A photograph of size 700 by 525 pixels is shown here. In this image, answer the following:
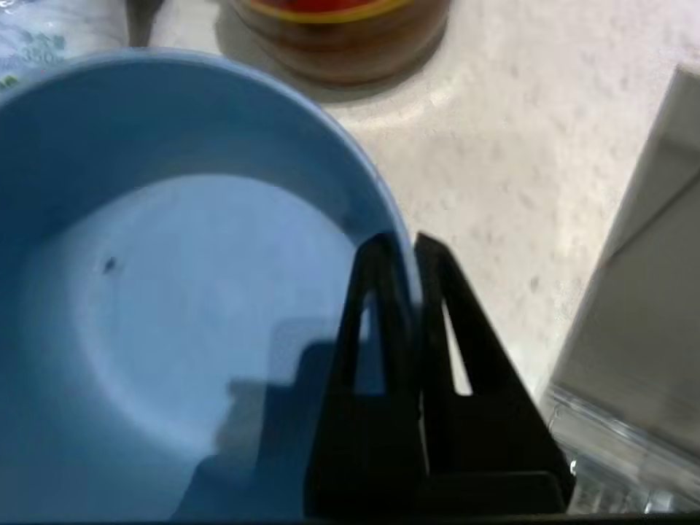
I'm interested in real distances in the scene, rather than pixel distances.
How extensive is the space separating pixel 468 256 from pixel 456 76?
76mm

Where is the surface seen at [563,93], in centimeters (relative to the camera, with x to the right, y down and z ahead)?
(8.2, -6.5, 17.9)

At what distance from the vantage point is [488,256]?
16.7 centimetres

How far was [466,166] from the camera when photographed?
178 millimetres

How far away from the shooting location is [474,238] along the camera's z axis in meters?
0.170

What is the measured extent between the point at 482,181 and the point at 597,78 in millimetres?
62

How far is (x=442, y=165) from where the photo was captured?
181 millimetres

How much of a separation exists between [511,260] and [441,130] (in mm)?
59

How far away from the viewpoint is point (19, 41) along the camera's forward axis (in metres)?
0.172

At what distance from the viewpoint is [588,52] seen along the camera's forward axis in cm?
18.2

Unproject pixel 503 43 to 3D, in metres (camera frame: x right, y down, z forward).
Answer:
(0.062, -0.089, 0.189)

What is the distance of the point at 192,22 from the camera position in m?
0.224

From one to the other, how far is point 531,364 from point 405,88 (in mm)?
118

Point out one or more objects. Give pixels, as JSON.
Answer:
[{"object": "pale blue bowl", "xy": [119, 292]}]

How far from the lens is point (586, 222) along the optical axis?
0.539 ft
